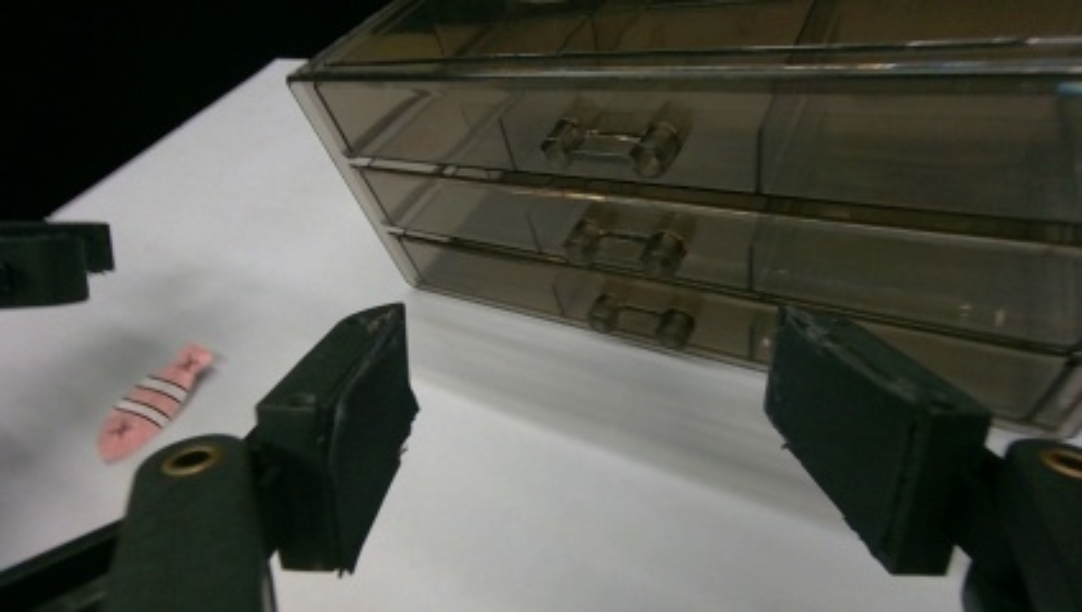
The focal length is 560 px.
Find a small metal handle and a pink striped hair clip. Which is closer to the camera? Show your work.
Small metal handle: pixel (646, 146), depth ≈ 13.0 cm
Pink striped hair clip: pixel (149, 409), depth ≈ 23.8 cm
Comparison: 13.0 < 23.8
Closer to the camera: small metal handle
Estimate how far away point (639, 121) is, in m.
0.135
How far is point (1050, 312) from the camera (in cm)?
12.2
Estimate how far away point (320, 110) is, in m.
0.189
